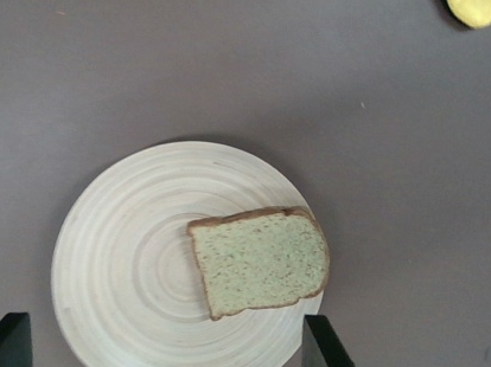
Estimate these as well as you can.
The side offset from the fingertips to the plate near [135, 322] works out to 2.4 inches left.
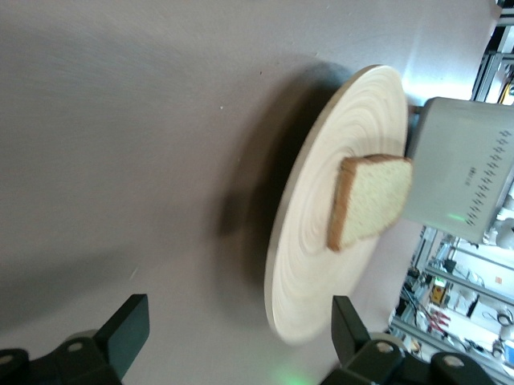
The side offset from the fingertips to the plate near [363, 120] works out to 4.7 inches right.
